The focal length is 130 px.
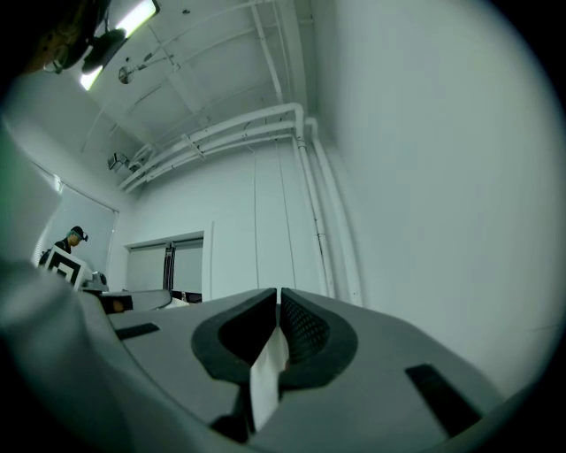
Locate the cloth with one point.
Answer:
(266,381)

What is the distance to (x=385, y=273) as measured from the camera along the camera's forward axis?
32.10 inches

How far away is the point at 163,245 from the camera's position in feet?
4.997

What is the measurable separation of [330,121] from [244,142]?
1.080 m

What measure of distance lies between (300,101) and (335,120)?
697 millimetres

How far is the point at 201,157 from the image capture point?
4.977 ft

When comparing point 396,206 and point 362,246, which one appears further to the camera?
point 362,246

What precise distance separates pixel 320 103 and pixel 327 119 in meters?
0.359

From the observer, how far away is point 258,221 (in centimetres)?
122.5

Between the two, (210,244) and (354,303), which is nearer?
(354,303)

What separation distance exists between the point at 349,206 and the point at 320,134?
1.073m

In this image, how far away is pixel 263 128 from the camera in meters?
1.311

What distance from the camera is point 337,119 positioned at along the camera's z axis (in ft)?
3.752

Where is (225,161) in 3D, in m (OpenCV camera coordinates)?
(-0.752, -0.823, 1.608)

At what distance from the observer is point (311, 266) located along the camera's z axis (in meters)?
1.012

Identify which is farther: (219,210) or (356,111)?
(219,210)

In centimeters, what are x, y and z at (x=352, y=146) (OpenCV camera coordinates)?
(62.7, -69.4, 103.0)

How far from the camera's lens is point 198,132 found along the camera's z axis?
4.016ft
